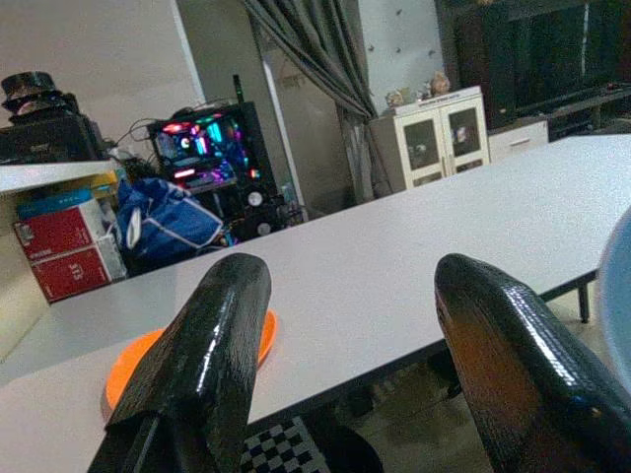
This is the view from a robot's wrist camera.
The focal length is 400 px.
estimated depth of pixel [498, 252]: 57.6 centimetres
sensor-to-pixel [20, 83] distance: 97.5 centimetres
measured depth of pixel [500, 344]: 6.9 centimetres
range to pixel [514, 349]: 6.5 centimetres
